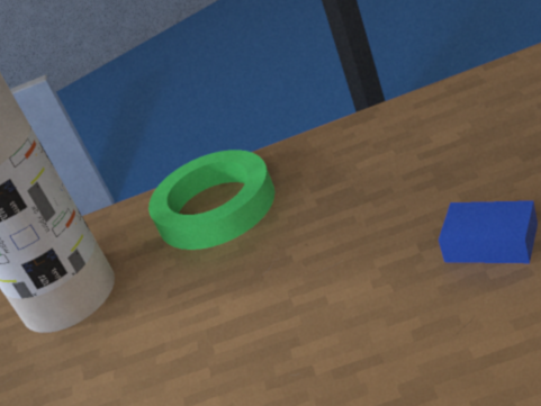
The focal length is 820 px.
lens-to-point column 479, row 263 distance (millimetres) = 578
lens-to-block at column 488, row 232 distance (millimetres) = 569
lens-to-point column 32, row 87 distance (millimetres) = 2413
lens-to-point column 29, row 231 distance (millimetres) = 617
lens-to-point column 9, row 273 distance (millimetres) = 634
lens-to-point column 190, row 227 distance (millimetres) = 683
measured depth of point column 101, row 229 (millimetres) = 772
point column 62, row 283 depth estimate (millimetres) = 648
